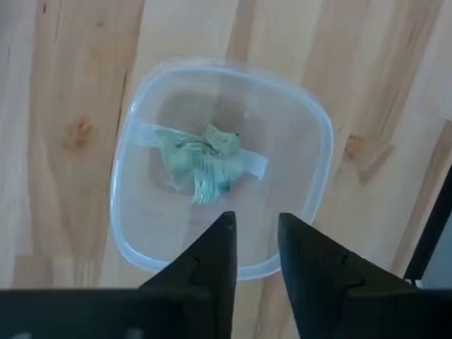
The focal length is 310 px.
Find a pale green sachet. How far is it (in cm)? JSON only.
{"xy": [201, 158], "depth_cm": 16.4}
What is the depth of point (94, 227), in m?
0.17
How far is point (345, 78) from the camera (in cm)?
18.0
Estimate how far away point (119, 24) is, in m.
0.14
